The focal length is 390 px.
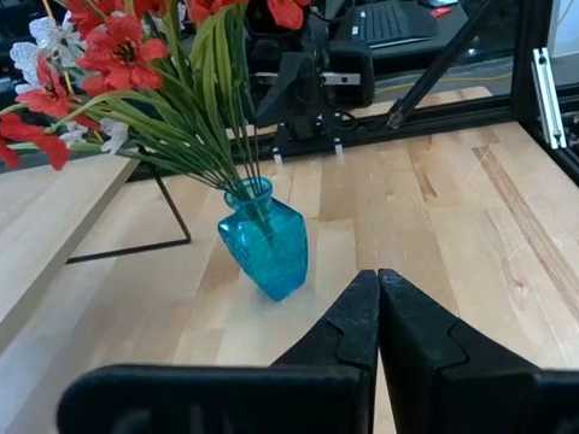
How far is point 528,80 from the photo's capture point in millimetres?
575

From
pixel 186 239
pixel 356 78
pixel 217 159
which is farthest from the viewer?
pixel 186 239

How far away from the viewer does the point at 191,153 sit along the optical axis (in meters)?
0.288

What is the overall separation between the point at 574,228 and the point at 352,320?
45.0cm

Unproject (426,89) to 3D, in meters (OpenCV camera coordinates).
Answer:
(0.220, -0.205, 0.609)

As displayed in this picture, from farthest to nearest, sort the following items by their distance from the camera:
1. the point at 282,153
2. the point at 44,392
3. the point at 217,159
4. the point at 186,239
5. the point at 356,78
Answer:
the point at 282,153, the point at 186,239, the point at 44,392, the point at 356,78, the point at 217,159

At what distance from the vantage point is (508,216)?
0.443m

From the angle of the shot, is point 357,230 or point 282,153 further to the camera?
point 282,153

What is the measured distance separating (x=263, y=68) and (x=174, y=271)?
11.13 inches

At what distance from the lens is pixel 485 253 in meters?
0.407

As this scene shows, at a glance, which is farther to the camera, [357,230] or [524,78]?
[524,78]

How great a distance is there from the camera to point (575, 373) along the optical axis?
0.032 m

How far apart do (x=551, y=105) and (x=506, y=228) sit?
25.0cm

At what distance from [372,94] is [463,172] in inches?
9.74

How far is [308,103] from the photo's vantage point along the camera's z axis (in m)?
0.372

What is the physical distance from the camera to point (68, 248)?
0.341 metres

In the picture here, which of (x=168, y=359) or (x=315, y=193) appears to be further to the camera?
(x=315, y=193)

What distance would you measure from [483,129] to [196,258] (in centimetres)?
50.0

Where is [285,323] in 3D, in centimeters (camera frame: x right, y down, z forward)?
(-0.3, 10.9, 40.1)

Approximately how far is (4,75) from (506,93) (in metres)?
2.571

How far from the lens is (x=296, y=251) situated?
1.248 ft

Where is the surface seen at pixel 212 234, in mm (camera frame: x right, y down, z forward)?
(-106, 25, 566)

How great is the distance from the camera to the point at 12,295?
0.293 metres
